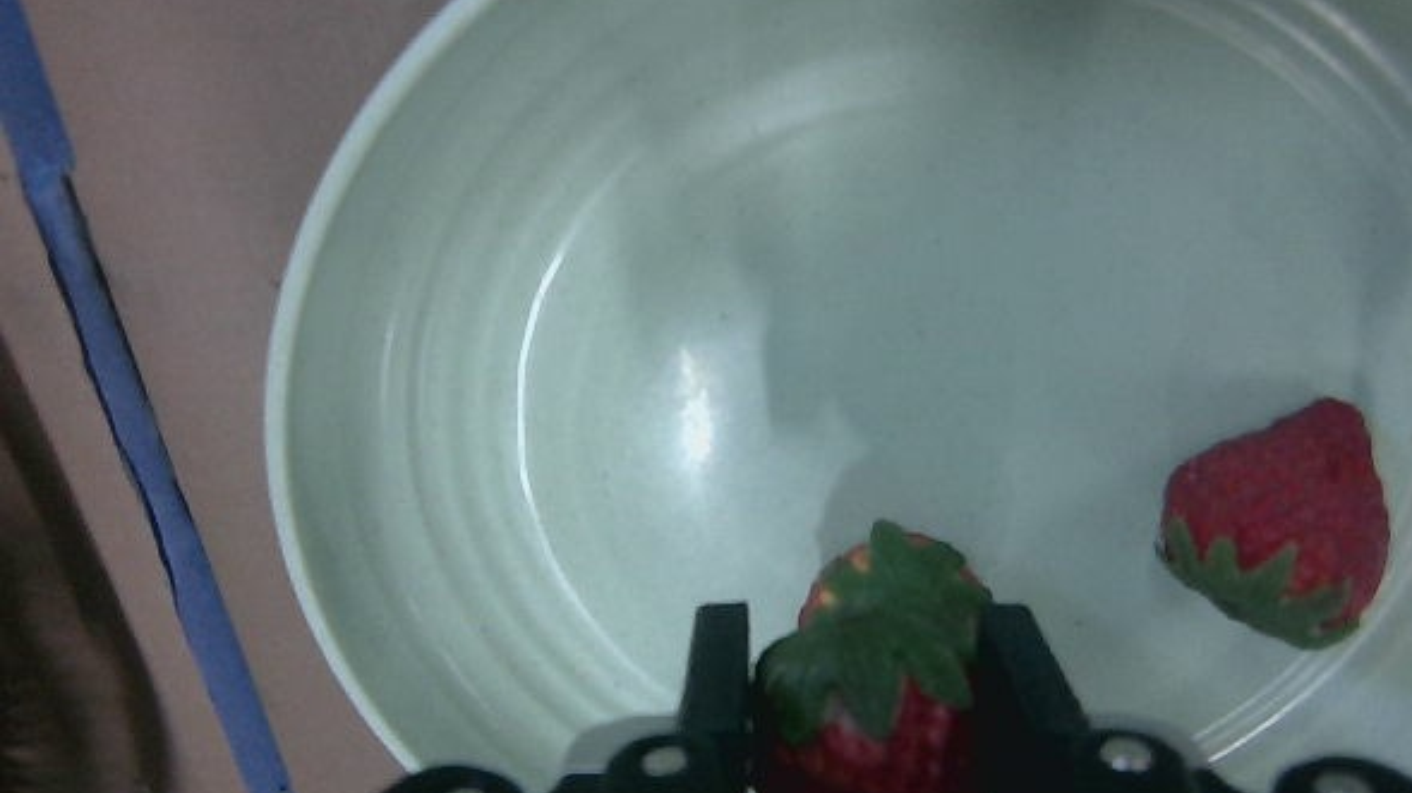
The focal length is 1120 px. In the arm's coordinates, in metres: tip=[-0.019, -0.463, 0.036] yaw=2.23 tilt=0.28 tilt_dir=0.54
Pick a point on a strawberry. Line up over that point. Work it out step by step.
Strawberry: pixel (1276, 521)
Where the gripper would land: (867, 674)
Error right in the image ~ 0.057 m
Error up in the image ~ 0.021 m
Image right, in the arm's axes = (cos(yaw), sin(yaw)) = (cos(2.23), sin(2.23)) = (-0.612, 0.790)
Image up, in the arm's axes = (-sin(yaw), cos(yaw)) = (-0.790, -0.612)
Move = error right * image right + error up * image up = 0.057 * (-0.612, 0.790) + 0.021 * (-0.790, -0.612) = (-0.051, 0.032) m
New position = tip + move = (-0.019, -0.463) + (-0.051, 0.032) = (-0.070, -0.431) m
Distance to move = sqrt((-0.051)**2 + 0.032**2) = 0.060 m
Already lined up (within 0.02 m)? 0.060 >= 0.02, so no
